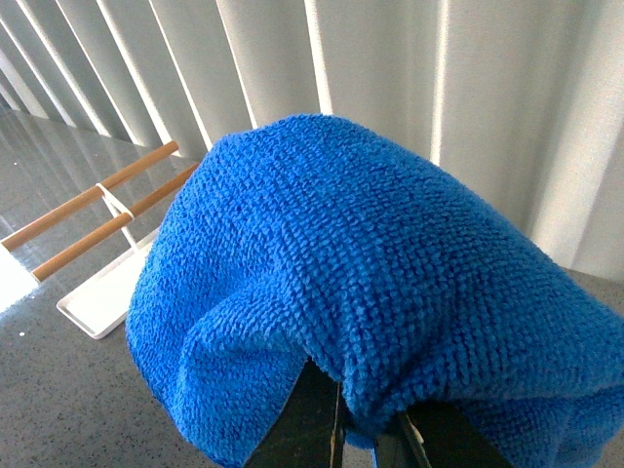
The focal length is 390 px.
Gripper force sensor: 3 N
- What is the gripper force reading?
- The gripper force sensor reads 3 N.
- How much distance separates the camera from the towel at (370,283)? Reply in plain English.
- Roughly 69 mm.
- Tell me the distance between the camera and the spot at pixel (219,311). Reply in plain English.
- About 93 mm.
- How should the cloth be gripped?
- Pinch a fold firmly
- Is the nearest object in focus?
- Yes, the fabric's texture is clearly visible.
- How much farther than the spot at pixel (307,378) is the spot at pixel (50,54) from the camera? Reply in plain English.
- I'd say 798 mm.
- How far does the camera sit from the spot at pixel (532,407)? Reply in plain English.
- Somewhere near 81 mm.
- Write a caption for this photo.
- A gripper holds up a bright blue cloth near a rack with wooden rods.
